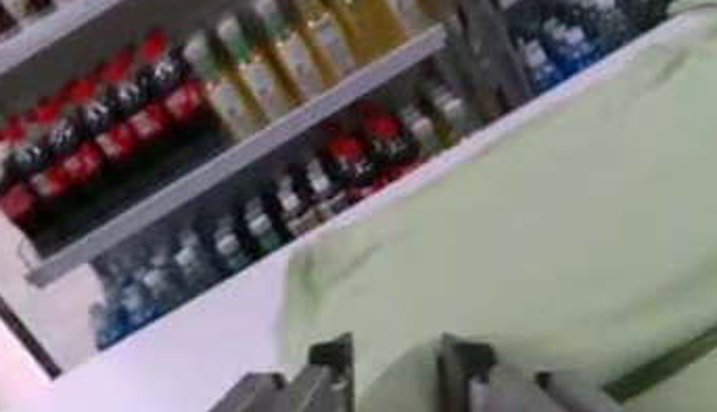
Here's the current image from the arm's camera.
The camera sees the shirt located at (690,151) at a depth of 32.7 cm.
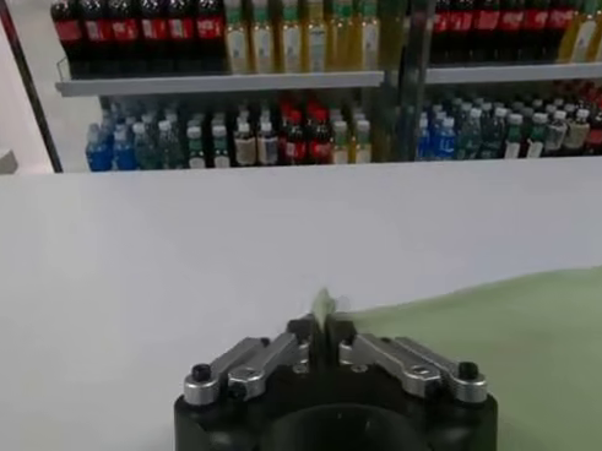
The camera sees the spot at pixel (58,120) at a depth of 118.9 cm.
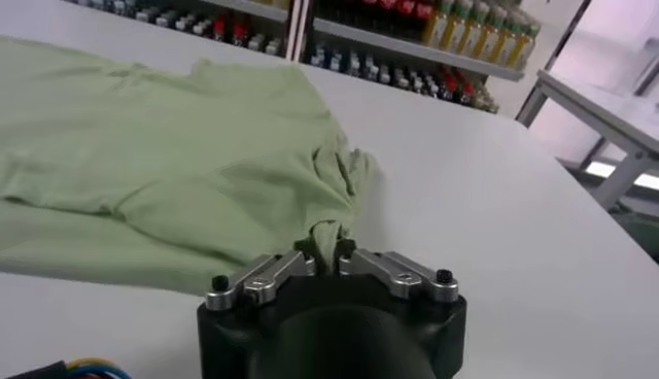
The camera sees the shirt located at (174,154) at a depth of 30.9 cm.
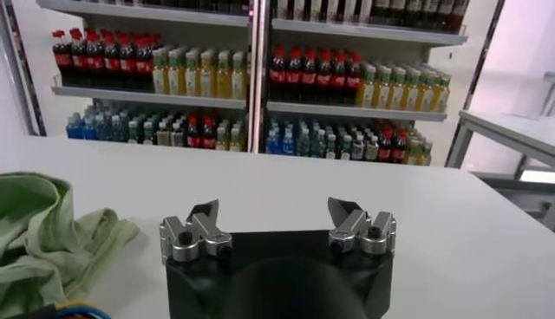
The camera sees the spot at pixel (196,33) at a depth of 152.3 cm.
